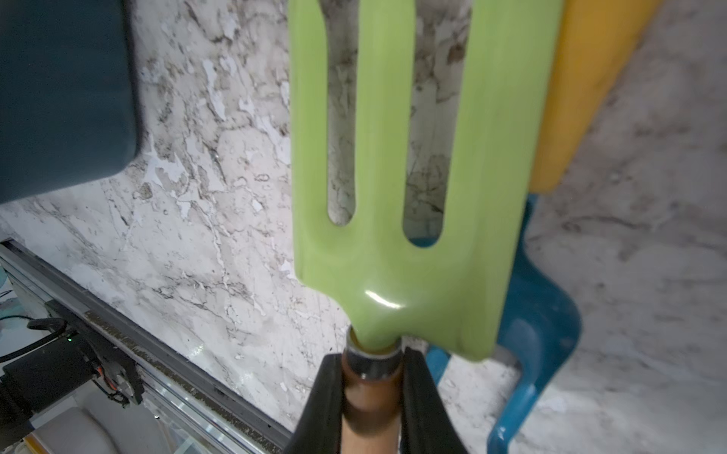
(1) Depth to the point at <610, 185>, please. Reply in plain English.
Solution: About 6.5 centimeters.
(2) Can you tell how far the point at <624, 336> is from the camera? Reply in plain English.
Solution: The point at <624, 336> sits about 7.6 centimeters away.
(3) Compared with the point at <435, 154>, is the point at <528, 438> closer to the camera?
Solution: No
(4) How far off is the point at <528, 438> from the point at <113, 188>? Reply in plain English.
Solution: About 28.2 centimeters.
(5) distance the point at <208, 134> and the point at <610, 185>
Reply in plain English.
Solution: Just about 15.5 centimeters.
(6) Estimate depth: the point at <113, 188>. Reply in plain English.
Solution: The point at <113, 188> sits about 18.4 centimeters away.
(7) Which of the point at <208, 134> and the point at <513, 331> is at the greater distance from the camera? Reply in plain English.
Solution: That's the point at <208, 134>.
